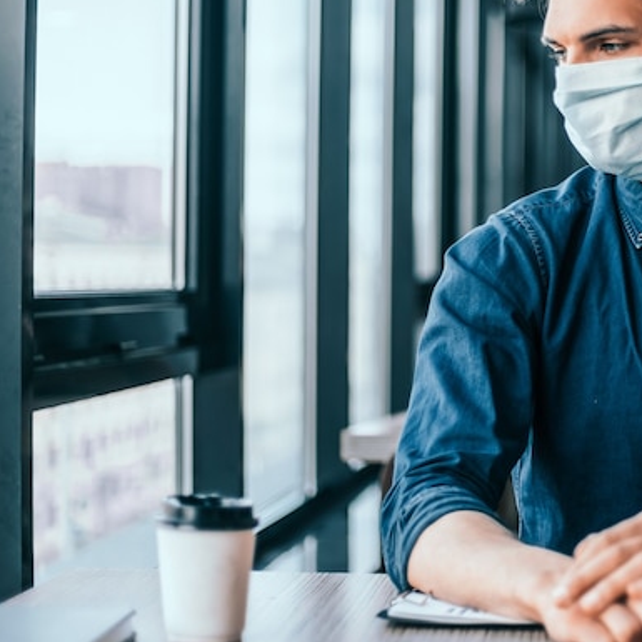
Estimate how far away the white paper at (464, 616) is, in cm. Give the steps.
Edge pixels: (378, 614), (538, 624)
Physical size: about 13.9 cm
Apparent size = sqrt((538 - 378)^2 + (624 - 614)^2) = 160 px
Focal length: about 1350 px
Distance = focal length * physical size / apparent size = 1350 * 13.9 / 160 = 117.3 cm
